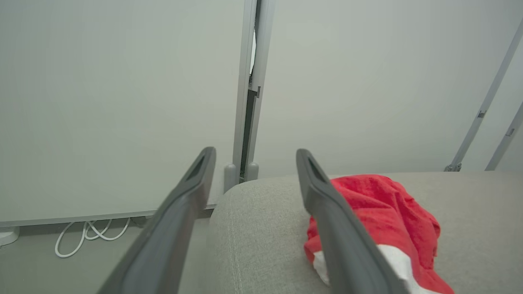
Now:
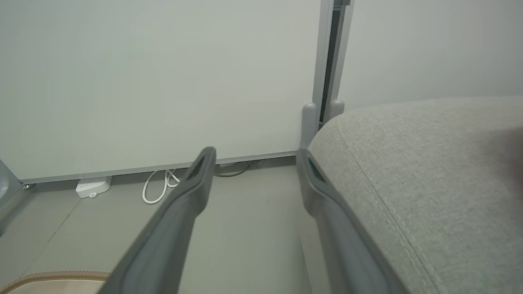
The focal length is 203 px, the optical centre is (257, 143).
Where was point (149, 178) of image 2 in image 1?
[65, 229]
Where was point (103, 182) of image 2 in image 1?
[11, 233]
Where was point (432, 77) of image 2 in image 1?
[324, 148]
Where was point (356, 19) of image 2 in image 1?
[264, 106]
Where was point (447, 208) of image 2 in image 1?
[264, 262]
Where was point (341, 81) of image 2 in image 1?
[255, 148]
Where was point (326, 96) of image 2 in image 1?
[245, 159]
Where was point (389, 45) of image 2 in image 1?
[290, 125]
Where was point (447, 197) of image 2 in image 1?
[266, 255]
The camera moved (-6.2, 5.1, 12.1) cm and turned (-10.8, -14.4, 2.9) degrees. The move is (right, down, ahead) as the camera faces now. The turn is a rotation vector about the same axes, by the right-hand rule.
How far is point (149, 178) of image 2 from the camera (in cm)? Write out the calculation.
In image 1: (65, 229)
Lens distortion: too large to triangulate
Depth ≈ 70.6 cm
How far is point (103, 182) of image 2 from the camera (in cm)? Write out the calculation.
In image 1: (11, 233)
Lens distortion: too large to triangulate
Depth ≈ 66.4 cm
